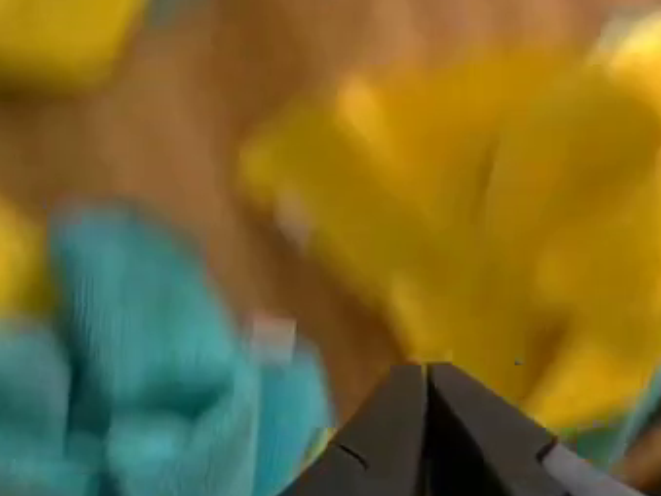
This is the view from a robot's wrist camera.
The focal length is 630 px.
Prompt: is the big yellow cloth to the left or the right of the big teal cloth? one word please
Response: right

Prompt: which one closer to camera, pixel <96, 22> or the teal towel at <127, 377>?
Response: the teal towel at <127, 377>

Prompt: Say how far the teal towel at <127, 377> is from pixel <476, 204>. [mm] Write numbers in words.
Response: one hundred seventy-three millimetres

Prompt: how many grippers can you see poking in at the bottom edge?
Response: just one

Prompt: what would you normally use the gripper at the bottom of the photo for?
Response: it's used for grasping and holding objects so they can be moved.

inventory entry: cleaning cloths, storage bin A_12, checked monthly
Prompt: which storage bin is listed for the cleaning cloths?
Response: bin A_12

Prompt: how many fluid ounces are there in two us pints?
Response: two us pints is 32 us fluid ounces.

